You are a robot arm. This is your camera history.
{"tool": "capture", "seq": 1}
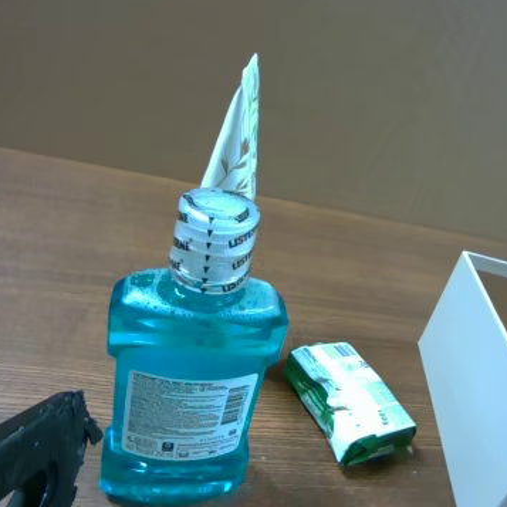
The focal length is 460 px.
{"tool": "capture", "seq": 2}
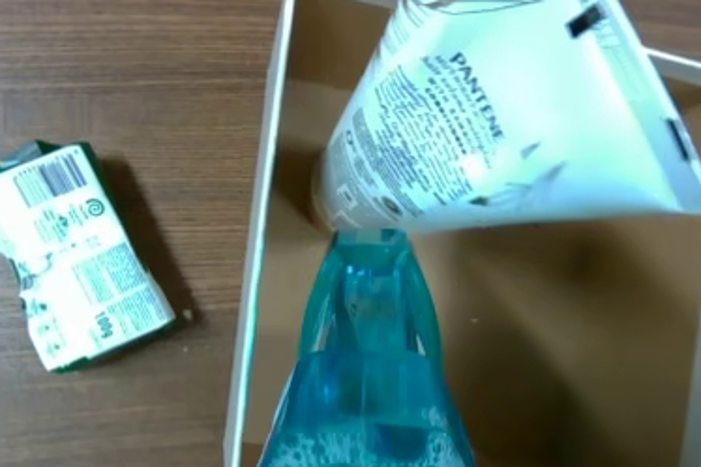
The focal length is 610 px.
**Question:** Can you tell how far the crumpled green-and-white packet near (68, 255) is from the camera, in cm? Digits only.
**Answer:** 25.1

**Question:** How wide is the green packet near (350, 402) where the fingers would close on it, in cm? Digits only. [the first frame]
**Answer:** 5.5

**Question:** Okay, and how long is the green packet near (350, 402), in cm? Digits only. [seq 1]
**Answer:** 8.8

